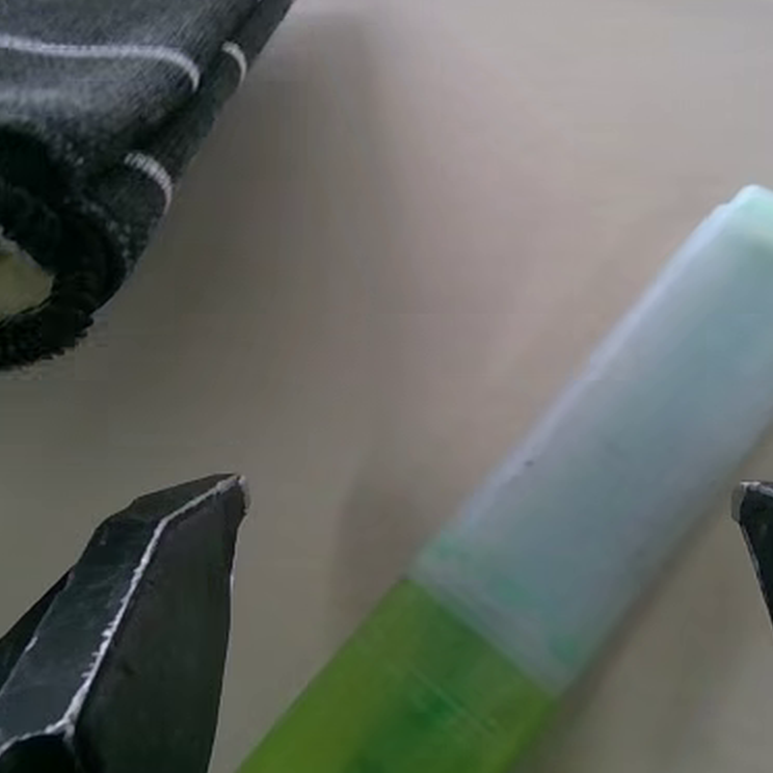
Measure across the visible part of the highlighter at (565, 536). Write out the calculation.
Actual size ≈ 2.5 cm
Edge pixels: (493, 475), (636, 596)
Size in the image = √((636 - 493)² + (596 - 475)²) = 187 px
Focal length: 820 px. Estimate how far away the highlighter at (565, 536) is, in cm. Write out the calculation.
Distance = focal length × actual size / size in the image = 820 × 2.5 / 187 = 11.0 cm
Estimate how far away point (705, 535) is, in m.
0.118
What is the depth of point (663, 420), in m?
0.112
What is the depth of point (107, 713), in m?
0.059
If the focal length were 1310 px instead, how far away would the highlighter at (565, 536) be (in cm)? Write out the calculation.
Distance = focal length × actual size / size in the image = 1310 × 2.5 / 187 = 17.5 cm
